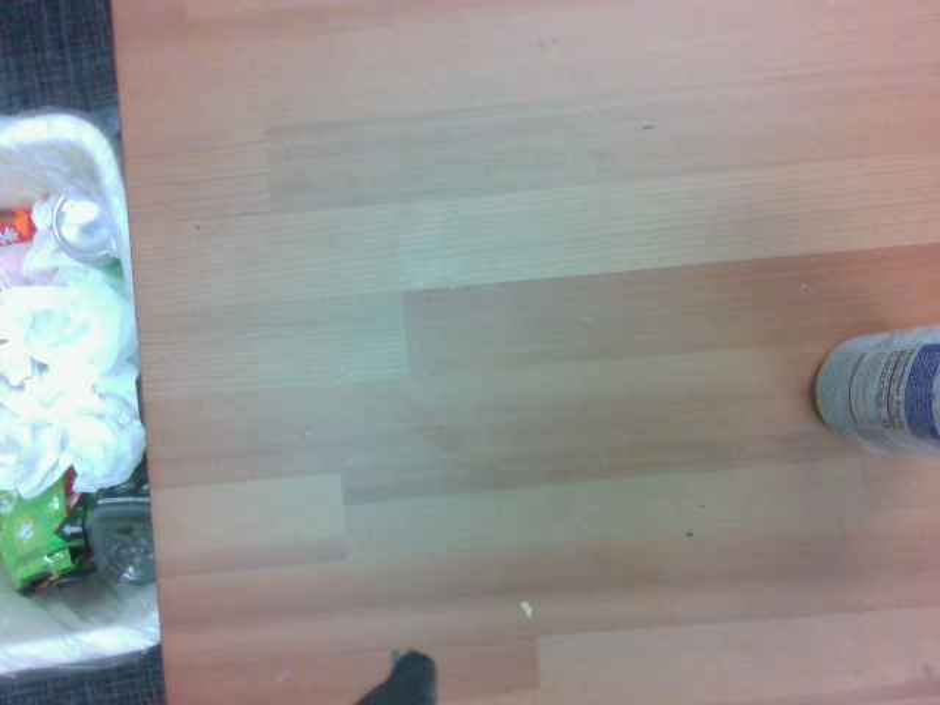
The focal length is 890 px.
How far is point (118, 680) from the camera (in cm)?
109.3
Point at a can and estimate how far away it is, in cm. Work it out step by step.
Location: (879, 381)
Opposite edges: (877, 334), (877, 451)
Apparent span = 451 - 334 = 117 px
True span ≈ 5.0 cm
Distance from the camera = focal length × true span / apparent span = 890 × 5.0 / 117 = 38.0 cm
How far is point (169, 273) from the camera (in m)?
0.442
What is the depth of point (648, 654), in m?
0.433
